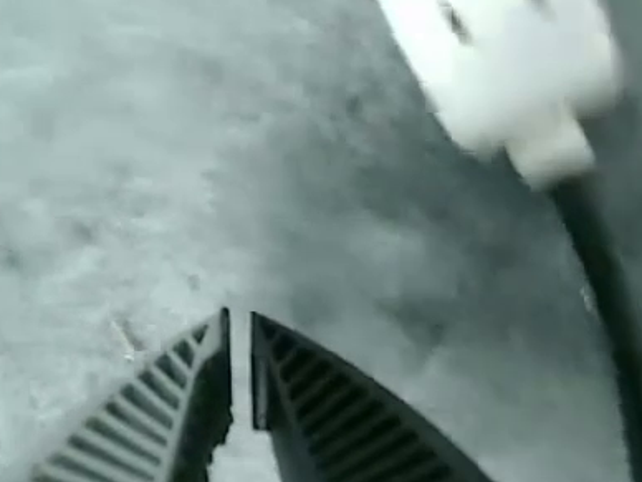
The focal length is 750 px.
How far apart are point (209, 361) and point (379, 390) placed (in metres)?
0.024

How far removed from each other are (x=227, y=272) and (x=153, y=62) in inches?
1.57

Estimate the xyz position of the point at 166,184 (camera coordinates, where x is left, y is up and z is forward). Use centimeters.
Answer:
(2.8, 1.0, 13.4)

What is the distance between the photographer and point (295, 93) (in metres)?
0.127

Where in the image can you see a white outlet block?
(485,14)

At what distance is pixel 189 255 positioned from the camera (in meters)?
0.133

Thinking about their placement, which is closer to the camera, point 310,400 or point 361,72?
point 310,400

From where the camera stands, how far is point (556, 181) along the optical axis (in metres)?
0.119

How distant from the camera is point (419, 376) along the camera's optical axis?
0.128 metres

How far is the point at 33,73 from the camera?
0.456 ft

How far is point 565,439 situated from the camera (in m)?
0.125

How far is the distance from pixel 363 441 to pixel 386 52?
6.3 cm

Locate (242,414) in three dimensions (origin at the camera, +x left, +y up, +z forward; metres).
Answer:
(0.014, -0.030, 0.133)

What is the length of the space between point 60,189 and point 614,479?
10.8cm

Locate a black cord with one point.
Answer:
(619, 302)

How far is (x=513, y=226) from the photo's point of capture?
12.2cm

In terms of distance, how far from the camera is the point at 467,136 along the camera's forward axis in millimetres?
108

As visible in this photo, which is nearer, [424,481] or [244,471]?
[424,481]
